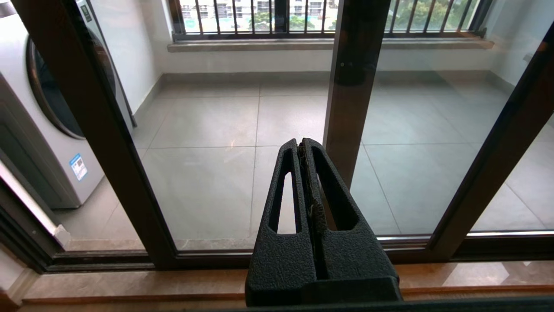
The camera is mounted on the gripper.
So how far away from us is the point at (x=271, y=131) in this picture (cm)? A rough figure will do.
The point at (x=271, y=131) sits about 145 cm away.
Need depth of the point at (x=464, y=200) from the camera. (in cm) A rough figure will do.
Estimated at 75 cm.
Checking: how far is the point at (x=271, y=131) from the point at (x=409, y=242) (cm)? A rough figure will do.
They're about 83 cm apart.
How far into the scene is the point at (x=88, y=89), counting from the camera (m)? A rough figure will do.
Its depth is about 0.54 m.
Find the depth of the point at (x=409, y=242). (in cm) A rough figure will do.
The camera is 90 cm from the point at (x=409, y=242).
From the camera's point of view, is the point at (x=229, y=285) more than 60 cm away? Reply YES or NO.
YES
